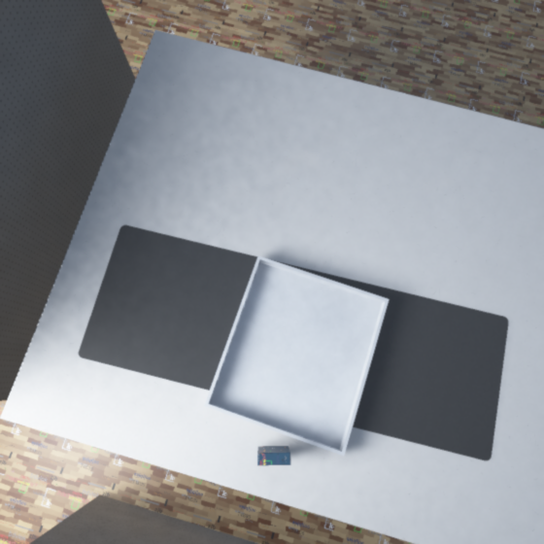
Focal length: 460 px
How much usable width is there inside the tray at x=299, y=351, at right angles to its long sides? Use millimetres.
208 millimeters

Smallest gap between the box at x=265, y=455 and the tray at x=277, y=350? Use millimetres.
15 millimeters

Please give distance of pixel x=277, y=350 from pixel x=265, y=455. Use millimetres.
159 millimeters

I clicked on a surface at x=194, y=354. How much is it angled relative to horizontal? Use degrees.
0°

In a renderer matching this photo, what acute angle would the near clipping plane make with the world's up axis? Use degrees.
77°

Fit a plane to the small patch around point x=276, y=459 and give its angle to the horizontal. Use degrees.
0°

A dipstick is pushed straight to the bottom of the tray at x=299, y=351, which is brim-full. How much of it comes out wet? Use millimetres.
21 millimeters

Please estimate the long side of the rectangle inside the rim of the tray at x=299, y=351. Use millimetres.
235 millimeters

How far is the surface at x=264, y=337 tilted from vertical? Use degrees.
90°

